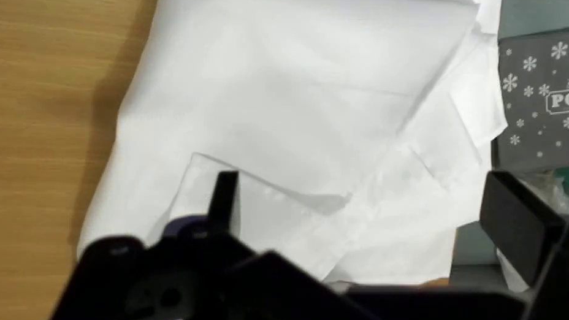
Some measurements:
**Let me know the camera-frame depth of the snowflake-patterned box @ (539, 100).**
roughly 91.0cm

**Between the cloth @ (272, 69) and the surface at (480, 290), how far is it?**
roughly 35.9cm

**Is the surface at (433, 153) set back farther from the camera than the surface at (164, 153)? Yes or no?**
yes

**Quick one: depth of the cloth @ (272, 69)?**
roughly 43.5cm

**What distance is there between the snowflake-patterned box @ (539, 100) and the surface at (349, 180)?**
roughly 61.9cm

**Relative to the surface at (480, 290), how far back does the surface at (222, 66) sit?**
roughly 32.0cm

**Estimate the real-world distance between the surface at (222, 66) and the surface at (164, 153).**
roughly 10.1cm

